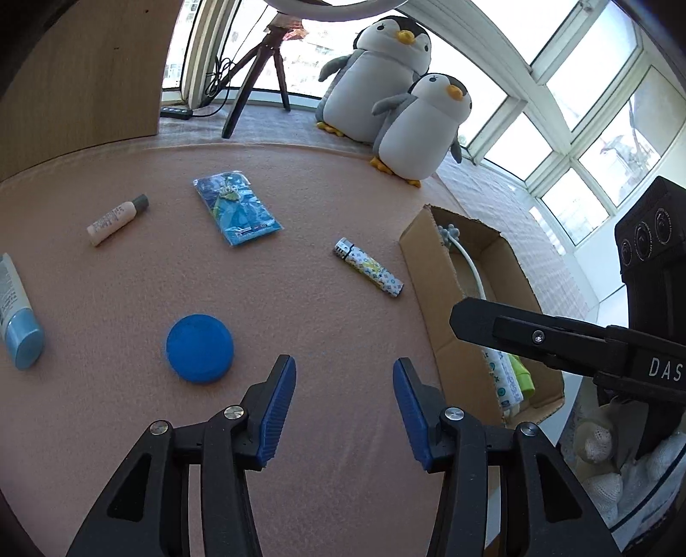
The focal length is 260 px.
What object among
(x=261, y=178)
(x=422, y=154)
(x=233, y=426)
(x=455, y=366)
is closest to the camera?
(x=233, y=426)

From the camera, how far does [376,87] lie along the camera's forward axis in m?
0.357

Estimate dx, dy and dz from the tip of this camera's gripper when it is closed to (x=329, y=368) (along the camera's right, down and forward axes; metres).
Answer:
(-0.011, 0.026, 0.073)

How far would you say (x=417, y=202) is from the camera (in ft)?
1.333

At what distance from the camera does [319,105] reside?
0.420m

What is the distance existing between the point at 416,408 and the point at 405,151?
40.6 cm

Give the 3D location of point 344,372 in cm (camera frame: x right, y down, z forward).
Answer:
(0.0, 6.5, 20.7)

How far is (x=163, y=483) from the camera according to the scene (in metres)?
0.043

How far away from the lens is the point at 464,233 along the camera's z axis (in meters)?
0.331

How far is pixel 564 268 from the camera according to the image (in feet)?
2.373

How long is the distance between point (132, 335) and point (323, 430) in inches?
6.32

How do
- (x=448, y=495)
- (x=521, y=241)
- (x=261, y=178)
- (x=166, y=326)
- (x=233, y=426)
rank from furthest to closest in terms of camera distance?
(x=521, y=241)
(x=261, y=178)
(x=166, y=326)
(x=233, y=426)
(x=448, y=495)

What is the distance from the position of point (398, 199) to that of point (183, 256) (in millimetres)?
313

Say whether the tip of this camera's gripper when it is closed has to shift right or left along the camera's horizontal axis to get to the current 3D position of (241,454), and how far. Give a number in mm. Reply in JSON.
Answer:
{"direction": "left", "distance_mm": 30}

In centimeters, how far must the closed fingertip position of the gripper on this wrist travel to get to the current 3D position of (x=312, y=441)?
8.4

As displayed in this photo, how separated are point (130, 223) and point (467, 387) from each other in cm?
35.0

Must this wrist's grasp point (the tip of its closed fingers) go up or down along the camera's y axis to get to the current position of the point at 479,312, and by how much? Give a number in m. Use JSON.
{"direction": "up", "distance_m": 0.026}

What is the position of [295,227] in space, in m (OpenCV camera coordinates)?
(-0.051, -0.068, 0.267)

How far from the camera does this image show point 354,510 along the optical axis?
5.77 inches

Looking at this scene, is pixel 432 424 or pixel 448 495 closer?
pixel 448 495

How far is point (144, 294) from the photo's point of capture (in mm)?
167

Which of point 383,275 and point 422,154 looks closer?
point 383,275

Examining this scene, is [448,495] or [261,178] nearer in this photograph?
[448,495]

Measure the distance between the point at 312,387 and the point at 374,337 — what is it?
7.6 cm

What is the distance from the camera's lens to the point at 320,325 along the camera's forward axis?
0.221 metres

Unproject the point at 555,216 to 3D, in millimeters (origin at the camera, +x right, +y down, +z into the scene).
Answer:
(1236, -447, 1130)

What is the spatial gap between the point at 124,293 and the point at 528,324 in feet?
0.852
